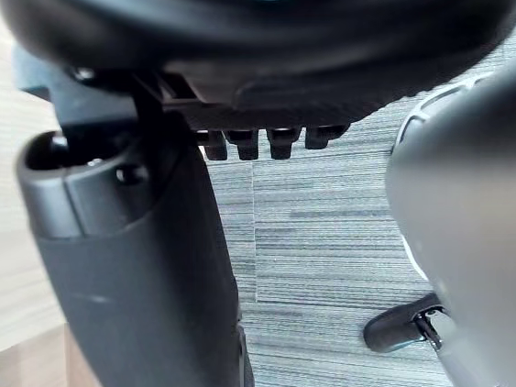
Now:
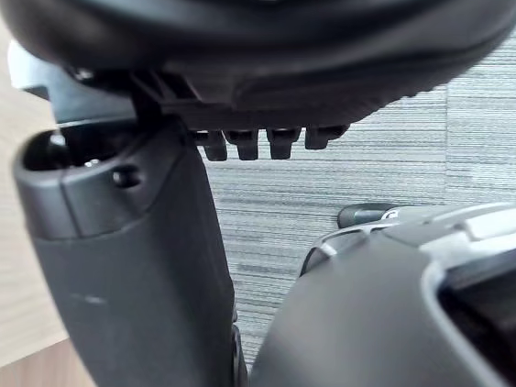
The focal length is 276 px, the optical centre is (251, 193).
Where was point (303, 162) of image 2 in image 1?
hidden
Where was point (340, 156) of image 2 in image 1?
hidden
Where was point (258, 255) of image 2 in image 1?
[310, 200]
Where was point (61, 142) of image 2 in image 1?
on the gripper
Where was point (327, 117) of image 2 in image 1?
on the gripper
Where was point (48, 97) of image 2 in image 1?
on the gripper
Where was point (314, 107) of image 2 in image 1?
on the gripper
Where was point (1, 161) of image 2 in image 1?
hidden
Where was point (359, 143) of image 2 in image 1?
hidden
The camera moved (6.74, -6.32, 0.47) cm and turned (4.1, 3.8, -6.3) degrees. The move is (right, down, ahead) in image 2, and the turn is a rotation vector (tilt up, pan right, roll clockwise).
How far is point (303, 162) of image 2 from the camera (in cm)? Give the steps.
Match in image 1: hidden, so can't triangulate
Depth by eye ≈ 59.2 cm
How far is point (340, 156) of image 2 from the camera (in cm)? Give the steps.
Match in image 1: hidden, so can't triangulate
Depth by eye ≈ 57.8 cm
